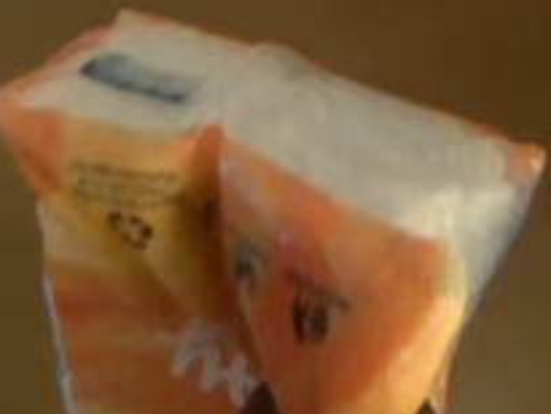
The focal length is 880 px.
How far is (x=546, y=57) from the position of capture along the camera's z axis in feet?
0.92

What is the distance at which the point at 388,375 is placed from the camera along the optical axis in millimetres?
75

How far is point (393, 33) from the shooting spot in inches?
10.60

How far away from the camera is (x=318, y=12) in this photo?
265 mm

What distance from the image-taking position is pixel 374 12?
27.0 cm

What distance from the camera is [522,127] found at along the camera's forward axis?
10.71 inches

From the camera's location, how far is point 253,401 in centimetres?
8.8

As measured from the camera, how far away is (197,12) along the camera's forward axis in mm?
256
